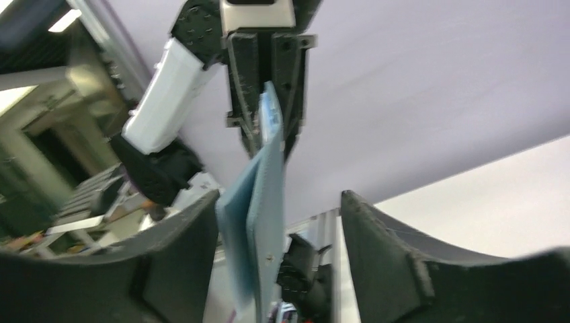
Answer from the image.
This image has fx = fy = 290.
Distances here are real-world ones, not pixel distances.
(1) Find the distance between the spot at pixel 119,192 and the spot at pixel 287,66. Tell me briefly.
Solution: Looks like 51.8cm.
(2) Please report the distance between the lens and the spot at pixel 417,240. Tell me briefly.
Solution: Estimated at 8.2cm.
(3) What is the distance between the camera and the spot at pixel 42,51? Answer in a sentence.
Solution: Its depth is about 364.9cm.
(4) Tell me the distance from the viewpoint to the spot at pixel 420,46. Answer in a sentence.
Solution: That's 60.5cm.
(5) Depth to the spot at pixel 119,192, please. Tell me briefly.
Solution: Roughly 59.8cm from the viewpoint.
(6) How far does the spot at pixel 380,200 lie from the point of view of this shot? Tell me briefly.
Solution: 77.5cm from the camera.
